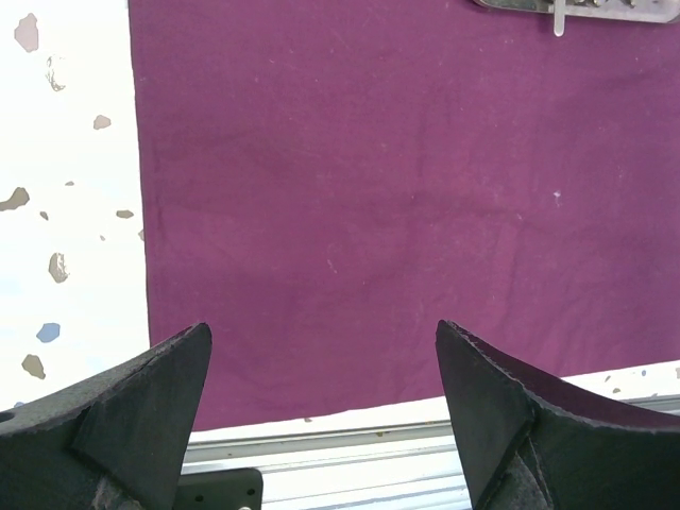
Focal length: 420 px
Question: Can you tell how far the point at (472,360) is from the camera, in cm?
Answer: 10.9 centimetres.

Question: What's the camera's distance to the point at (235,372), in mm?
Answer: 318 millimetres.

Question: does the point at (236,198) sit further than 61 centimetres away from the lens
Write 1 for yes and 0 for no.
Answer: 0

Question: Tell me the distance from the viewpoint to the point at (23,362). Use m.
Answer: 0.272 metres.

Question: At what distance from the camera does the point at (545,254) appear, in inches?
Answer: 15.1 inches.

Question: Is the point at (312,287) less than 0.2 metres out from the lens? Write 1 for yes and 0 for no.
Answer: 0

